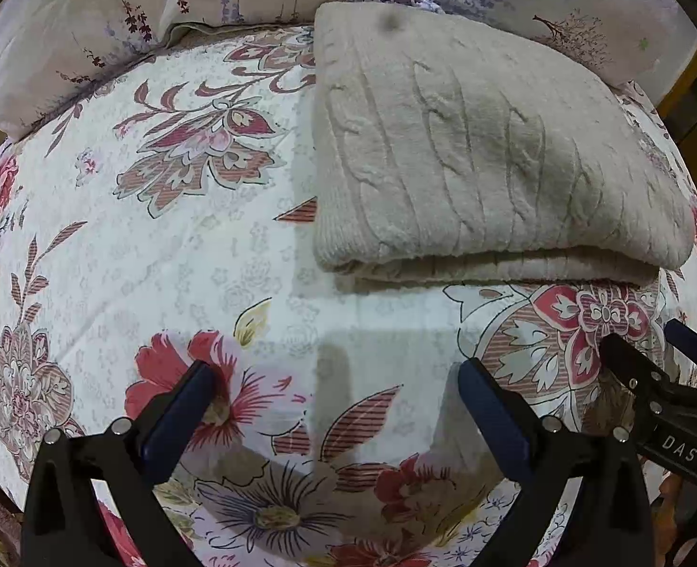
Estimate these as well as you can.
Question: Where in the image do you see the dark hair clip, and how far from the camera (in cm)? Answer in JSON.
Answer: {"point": null, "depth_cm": null}

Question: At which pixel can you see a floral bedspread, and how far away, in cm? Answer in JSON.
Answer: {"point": [172, 257], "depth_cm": 10.0}

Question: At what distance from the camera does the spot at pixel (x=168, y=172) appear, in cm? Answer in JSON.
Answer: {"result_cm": 11.2}

